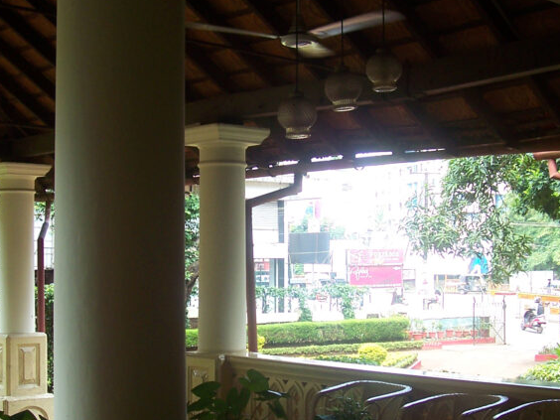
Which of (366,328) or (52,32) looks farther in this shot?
(366,328)

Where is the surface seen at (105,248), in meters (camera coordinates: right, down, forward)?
(-0.57, 0.13, 2.82)

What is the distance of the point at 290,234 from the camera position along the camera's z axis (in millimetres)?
30631

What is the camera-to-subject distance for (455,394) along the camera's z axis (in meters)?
6.26

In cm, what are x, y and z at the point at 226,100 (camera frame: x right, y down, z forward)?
(-49, -101, 806)

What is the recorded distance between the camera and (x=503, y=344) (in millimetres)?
25068

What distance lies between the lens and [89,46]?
289cm

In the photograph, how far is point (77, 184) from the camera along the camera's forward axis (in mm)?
2864

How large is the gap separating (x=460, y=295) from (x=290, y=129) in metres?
23.2

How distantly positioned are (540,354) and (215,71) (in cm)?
1497

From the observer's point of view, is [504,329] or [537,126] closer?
[537,126]

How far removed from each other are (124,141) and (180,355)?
2.47 feet

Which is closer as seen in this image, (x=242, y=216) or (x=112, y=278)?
(x=112, y=278)

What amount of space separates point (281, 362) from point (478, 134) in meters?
2.82

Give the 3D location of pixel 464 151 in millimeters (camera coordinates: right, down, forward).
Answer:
(1744, -551, 8358)

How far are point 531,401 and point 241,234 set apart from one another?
312 cm

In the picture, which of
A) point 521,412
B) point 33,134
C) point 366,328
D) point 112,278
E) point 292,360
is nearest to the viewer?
point 112,278

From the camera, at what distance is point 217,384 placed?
17.7 ft

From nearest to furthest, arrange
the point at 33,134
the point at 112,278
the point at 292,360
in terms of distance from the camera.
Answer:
1. the point at 112,278
2. the point at 292,360
3. the point at 33,134

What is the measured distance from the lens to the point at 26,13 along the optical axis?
27.5 ft

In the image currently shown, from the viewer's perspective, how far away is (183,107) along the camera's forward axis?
3.04 metres

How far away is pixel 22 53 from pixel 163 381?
701 centimetres

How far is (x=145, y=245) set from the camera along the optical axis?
2861 mm
